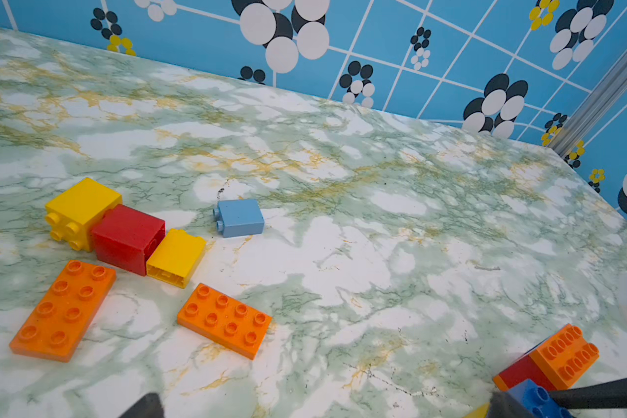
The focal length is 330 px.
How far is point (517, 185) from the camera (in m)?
0.617
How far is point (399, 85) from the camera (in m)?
0.665
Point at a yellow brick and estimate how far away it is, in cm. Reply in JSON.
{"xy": [77, 210], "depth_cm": 25.1}
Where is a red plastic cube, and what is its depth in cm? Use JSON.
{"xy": [130, 232], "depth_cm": 25.4}
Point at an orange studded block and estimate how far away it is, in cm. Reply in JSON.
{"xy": [48, 337], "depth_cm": 20.9}
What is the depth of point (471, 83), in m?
0.705
